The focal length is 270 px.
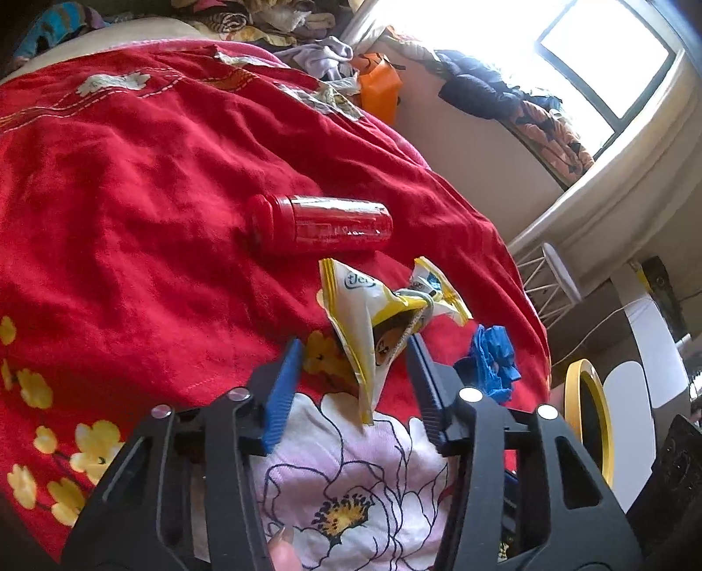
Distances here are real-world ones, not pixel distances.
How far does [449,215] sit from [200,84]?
299 millimetres

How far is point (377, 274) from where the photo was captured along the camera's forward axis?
0.180m

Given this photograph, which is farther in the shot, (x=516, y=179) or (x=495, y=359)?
(x=516, y=179)

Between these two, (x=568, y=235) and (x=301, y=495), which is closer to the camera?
(x=301, y=495)

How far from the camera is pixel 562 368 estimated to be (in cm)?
95.4

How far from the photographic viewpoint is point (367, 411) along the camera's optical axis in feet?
0.362

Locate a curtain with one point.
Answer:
(636,145)

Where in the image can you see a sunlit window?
(606, 57)

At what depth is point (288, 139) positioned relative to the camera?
7.93 inches

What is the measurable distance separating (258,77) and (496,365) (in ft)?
1.230

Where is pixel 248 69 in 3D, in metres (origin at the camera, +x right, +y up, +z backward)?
(-0.154, 0.313, -0.291)

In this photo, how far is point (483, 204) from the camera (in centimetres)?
134.0

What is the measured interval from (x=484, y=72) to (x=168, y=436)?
5.551ft

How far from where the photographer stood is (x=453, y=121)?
1216mm

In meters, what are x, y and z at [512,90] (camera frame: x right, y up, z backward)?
(0.832, 0.977, -0.949)

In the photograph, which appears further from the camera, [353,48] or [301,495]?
[353,48]

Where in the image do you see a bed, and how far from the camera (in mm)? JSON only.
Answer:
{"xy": [132, 176], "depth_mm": 107}

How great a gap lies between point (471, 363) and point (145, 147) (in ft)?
0.853

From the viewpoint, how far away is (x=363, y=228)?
163 mm

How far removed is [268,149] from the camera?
0.193 m
